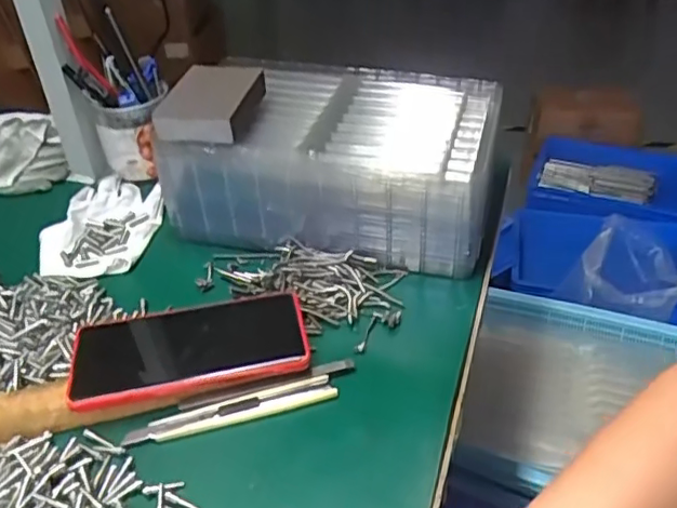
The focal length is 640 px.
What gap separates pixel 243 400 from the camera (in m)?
0.438

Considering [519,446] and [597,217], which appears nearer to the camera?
[519,446]

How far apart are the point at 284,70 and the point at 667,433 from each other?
44.2 cm

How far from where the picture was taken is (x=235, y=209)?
0.546 metres

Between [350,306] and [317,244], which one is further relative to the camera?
[317,244]

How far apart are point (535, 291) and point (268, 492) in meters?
1.036

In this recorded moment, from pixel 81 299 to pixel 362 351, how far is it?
9.04 inches

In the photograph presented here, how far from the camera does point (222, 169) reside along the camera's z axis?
1.701ft

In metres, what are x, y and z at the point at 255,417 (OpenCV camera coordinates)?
(-0.055, 0.110, 0.431)

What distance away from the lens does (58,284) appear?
0.542 meters

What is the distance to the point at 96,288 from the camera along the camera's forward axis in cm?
53.5

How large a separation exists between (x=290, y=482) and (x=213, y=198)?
0.820 ft

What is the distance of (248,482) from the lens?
0.396 m

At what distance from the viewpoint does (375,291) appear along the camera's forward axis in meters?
0.520

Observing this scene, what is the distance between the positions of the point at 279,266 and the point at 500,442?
37.5 centimetres

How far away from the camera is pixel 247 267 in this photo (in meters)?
0.557

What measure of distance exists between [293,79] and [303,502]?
37.6 centimetres

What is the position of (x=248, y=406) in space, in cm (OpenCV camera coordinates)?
(-6.1, 10.3, 43.5)

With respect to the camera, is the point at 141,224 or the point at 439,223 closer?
the point at 439,223

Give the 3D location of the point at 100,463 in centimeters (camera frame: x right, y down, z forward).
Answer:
(-15.1, 13.2, 40.8)

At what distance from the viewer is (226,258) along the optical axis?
0.567 meters

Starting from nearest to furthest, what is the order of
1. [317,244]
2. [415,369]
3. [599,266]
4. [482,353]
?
[415,369] < [317,244] < [482,353] < [599,266]

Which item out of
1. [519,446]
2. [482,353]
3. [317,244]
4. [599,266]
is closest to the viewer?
[317,244]
